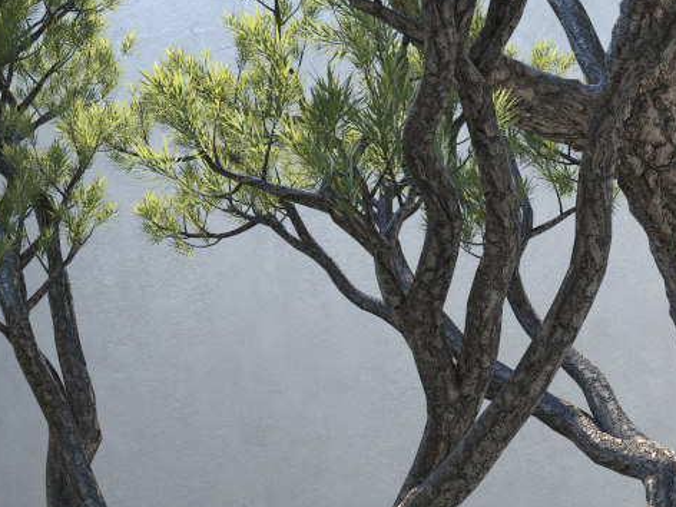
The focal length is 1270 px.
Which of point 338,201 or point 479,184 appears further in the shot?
point 479,184

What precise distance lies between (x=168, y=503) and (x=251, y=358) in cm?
57

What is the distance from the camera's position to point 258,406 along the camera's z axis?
4.26m

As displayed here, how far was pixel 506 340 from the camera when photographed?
14.0ft

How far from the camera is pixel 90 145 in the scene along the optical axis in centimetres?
179

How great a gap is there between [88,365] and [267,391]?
617mm

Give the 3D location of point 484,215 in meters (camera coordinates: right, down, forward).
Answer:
(0.21, -0.05, 1.84)

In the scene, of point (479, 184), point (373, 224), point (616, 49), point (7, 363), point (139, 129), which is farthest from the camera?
point (7, 363)

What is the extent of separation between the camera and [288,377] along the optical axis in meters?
4.26

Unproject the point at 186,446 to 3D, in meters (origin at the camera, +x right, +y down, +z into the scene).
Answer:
(-0.51, 0.65, 4.26)

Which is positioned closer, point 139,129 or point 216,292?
point 139,129

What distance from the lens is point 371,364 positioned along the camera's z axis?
14.0 feet

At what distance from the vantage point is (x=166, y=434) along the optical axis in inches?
168

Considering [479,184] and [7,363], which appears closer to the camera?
[479,184]

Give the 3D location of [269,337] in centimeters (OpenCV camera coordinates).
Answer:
(-23, 28, 427)

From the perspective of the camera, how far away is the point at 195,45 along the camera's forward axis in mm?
4279

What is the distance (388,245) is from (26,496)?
11.5 ft

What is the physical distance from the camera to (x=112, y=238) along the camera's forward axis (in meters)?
4.26

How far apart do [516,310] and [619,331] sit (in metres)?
2.42

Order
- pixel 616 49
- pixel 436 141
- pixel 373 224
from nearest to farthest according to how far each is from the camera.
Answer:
pixel 373 224, pixel 436 141, pixel 616 49

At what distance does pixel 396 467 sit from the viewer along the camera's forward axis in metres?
4.26

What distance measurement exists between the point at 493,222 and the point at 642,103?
0.49 m

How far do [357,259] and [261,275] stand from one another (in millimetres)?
327
